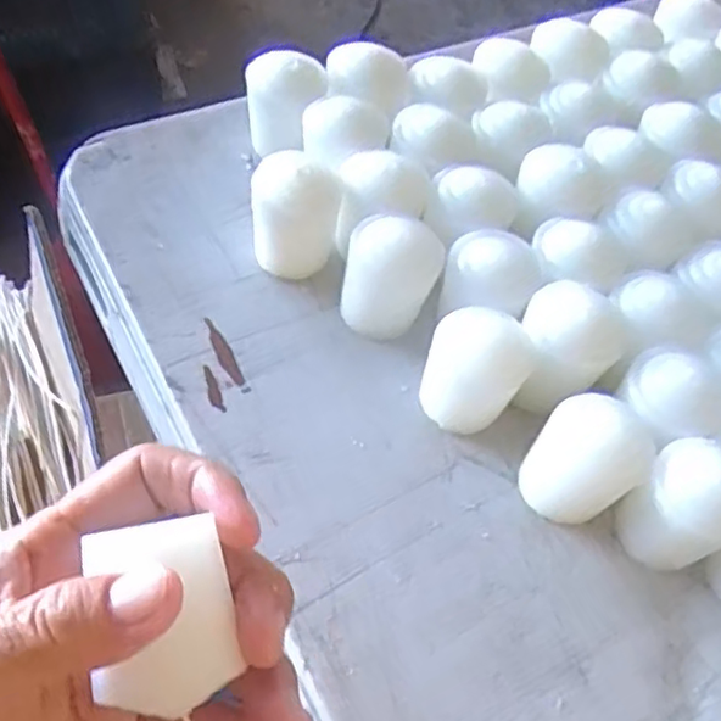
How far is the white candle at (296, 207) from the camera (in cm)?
33.5
